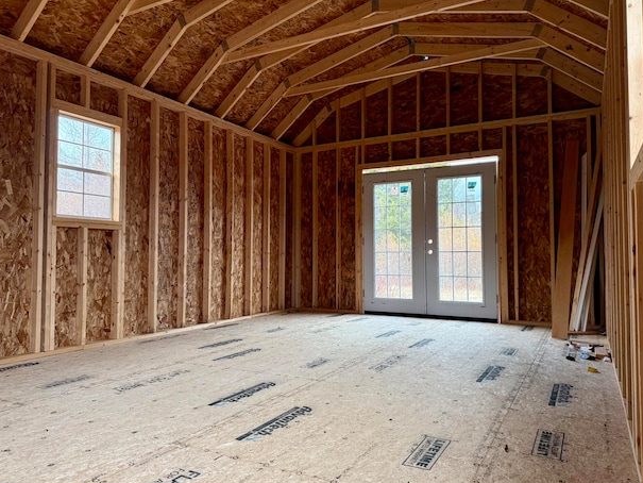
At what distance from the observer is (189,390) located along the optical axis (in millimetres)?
3380

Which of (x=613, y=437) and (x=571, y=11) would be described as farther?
(x=571, y=11)

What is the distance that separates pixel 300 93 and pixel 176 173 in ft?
8.15

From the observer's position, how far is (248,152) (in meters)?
7.63

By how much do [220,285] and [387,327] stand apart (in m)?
2.67

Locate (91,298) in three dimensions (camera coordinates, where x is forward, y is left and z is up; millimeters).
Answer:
(5231, 2683, -664)

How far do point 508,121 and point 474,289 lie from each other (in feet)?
8.72

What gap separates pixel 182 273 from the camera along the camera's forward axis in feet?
20.8

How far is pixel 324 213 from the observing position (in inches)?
330

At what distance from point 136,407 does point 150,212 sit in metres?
3.46

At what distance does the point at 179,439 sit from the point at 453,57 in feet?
19.1

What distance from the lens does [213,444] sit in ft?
7.92

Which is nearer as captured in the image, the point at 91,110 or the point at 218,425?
the point at 218,425

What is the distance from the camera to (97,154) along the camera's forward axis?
5371 millimetres

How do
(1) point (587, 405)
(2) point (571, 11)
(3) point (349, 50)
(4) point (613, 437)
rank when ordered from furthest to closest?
(3) point (349, 50) > (2) point (571, 11) > (1) point (587, 405) > (4) point (613, 437)

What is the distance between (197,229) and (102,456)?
466cm

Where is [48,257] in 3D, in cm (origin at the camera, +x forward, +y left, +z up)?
(475, 290, -17)

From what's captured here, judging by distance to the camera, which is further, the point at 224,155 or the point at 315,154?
the point at 315,154

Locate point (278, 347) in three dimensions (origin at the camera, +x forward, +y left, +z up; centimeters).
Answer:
(497, 47, -117)

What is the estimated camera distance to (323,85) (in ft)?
23.4

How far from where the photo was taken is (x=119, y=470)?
2.12m

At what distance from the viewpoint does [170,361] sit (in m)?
4.36

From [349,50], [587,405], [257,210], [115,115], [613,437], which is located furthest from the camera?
[257,210]
